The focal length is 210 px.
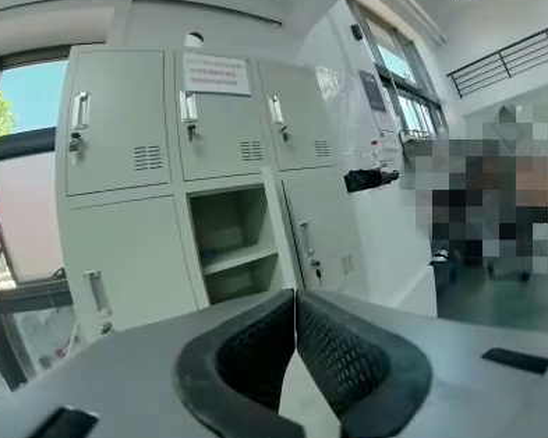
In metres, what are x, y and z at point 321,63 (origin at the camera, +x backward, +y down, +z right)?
(-1.504, -1.354, 0.398)

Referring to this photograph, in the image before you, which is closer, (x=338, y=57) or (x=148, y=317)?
(x=148, y=317)

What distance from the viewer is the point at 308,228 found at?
2.334ft

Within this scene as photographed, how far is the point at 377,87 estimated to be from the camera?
188.6 centimetres

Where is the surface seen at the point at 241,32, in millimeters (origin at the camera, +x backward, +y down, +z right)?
(-1166, -1323, -262)

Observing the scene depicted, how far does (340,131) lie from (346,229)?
1.612 feet

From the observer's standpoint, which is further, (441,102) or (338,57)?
(441,102)

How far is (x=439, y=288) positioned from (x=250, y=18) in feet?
9.31

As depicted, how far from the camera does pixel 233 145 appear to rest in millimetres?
611

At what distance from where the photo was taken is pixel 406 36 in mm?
3779

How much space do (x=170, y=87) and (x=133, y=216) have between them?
0.39m

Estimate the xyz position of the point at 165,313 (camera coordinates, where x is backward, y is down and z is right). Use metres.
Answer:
(-0.508, 0.248, -0.281)

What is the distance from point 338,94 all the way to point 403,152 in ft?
4.80

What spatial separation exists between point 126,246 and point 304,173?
586 mm

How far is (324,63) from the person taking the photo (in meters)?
1.52

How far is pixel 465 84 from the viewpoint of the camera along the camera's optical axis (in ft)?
12.64

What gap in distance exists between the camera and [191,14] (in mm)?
996

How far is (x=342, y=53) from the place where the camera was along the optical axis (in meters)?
1.67

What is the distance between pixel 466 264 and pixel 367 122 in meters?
1.99

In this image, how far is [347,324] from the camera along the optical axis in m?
0.08

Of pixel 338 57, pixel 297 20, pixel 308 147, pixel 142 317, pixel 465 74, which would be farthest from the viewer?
pixel 465 74

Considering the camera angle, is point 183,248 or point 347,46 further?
point 347,46

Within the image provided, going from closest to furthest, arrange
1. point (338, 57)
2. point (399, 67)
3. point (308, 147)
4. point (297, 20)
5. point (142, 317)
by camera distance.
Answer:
point (142, 317)
point (308, 147)
point (297, 20)
point (338, 57)
point (399, 67)
